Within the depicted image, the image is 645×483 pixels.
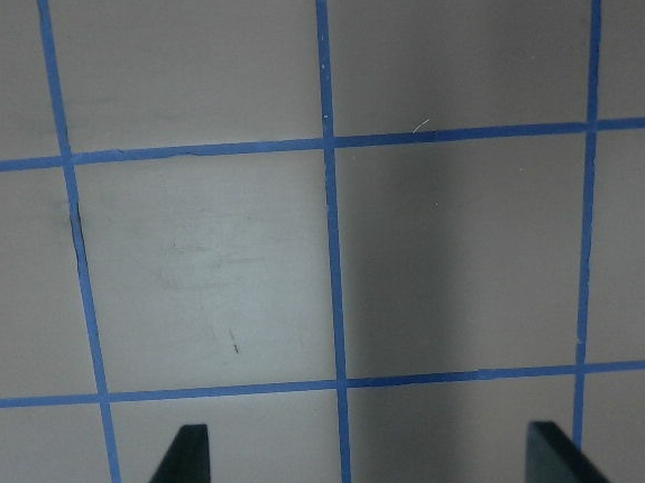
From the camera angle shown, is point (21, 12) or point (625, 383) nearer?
point (21, 12)

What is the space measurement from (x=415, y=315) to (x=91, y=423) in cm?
34.8

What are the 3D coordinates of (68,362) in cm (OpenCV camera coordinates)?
(-25.3, 12.1, 51.8)

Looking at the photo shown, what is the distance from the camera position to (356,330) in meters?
0.513

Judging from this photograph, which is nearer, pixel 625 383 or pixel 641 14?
pixel 641 14

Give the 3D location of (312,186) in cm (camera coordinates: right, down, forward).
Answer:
(-0.9, -5.1, 48.6)

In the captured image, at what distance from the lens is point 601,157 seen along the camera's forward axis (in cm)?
48.2

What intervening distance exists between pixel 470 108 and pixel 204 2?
0.254 metres

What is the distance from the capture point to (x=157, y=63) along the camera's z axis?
46.5cm

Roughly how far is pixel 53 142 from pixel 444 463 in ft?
1.638

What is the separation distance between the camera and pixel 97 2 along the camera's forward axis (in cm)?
45.5

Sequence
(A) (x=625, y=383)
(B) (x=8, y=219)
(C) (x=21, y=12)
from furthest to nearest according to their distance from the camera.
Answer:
1. (A) (x=625, y=383)
2. (B) (x=8, y=219)
3. (C) (x=21, y=12)

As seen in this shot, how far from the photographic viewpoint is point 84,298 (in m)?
0.506

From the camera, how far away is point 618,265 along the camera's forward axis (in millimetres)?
502

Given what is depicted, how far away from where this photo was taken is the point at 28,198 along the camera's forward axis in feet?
1.599

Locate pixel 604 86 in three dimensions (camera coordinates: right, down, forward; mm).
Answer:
(256, -141, 470)

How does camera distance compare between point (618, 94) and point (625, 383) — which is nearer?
point (618, 94)

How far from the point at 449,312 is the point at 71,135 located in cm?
39.3

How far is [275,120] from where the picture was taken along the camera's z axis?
1.557ft

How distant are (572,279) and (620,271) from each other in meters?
0.047

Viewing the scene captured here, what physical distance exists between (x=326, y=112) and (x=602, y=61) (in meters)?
0.253

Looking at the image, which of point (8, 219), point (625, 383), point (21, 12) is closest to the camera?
point (21, 12)

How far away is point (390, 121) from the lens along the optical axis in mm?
475
